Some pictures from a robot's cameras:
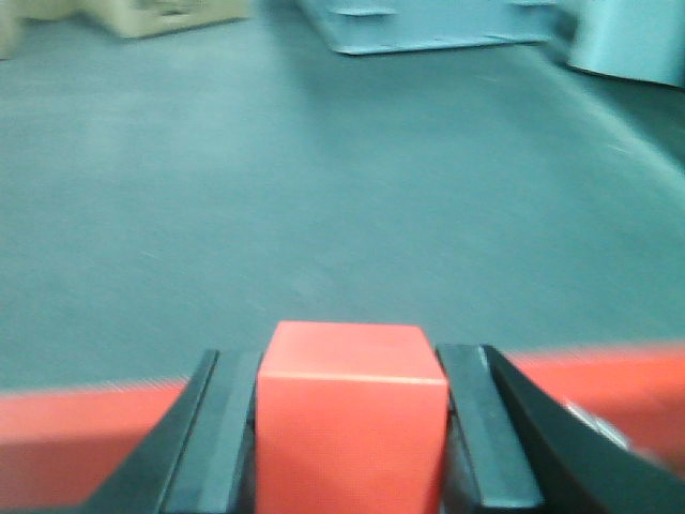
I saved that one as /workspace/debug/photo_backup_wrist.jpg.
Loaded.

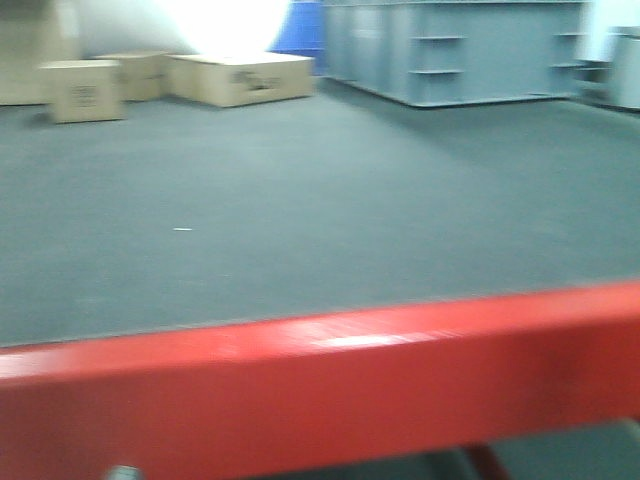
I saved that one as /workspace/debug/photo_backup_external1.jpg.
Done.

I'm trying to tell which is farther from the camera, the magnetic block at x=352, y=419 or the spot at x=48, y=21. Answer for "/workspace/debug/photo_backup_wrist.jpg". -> the spot at x=48, y=21
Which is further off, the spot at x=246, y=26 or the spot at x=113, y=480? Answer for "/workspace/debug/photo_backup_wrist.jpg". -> the spot at x=246, y=26
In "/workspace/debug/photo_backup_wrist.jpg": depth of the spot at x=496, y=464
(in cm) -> 7.7 cm
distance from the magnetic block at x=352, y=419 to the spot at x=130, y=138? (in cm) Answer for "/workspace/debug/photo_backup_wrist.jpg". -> 64.9 cm
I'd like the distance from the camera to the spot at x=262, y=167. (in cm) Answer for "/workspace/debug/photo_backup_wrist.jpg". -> 61.3 cm
